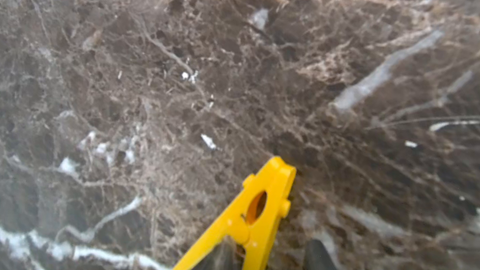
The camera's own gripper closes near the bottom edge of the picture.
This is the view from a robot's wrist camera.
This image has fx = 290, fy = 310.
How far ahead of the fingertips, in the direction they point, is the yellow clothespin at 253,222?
0.005 m
